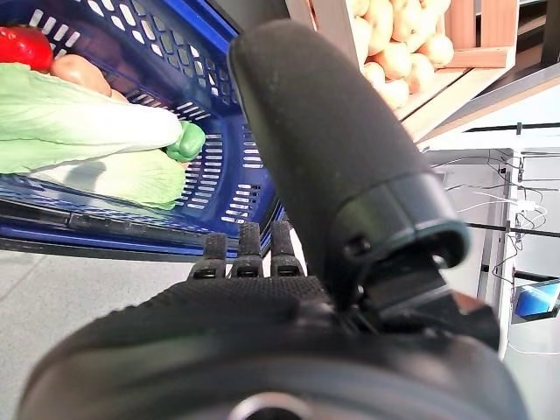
the green pepper near (185, 140) camera distance (metres): 0.524
Euclidean the green pepper near (185, 140)–the spot at (176, 260) (metres): 0.270
the spot at (176, 260) depth (metres): 0.349
real distance the spot at (297, 172) to the spot at (66, 48) (metres): 0.496
